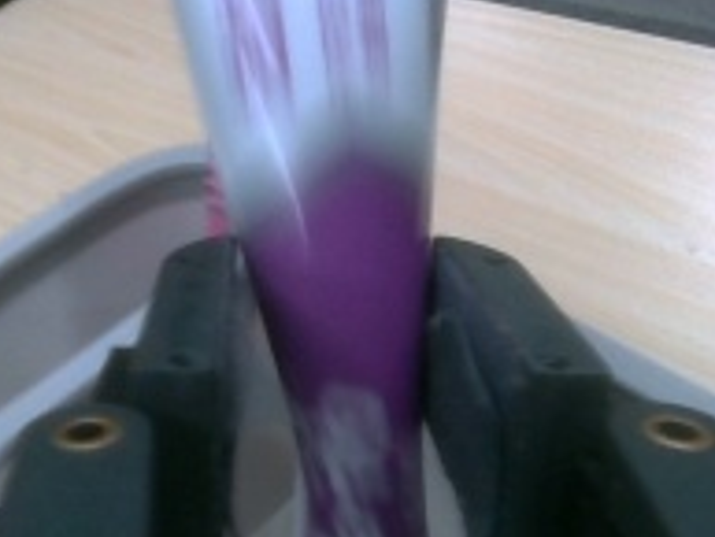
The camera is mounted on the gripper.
From the camera's point of view, is pixel (x=679, y=446) more than 10 centimetres away?

no

I'd like the distance from the camera to the purple-and-white tube at (x=327, y=175). Answer in cm.

around 8.7 centimetres

Out of pixel (x=461, y=131) and pixel (x=557, y=427), which one is the farther away?

pixel (x=461, y=131)

How far away from the viewer does pixel (x=672, y=87) sit? Answer in cm.

around 33.4 centimetres

Find the distance between pixel (x=539, y=420) and the camera. Answer in cm.

around 7.6 centimetres

camera to pixel (x=12, y=431) distance pls
Answer in cm.

around 11.0 centimetres

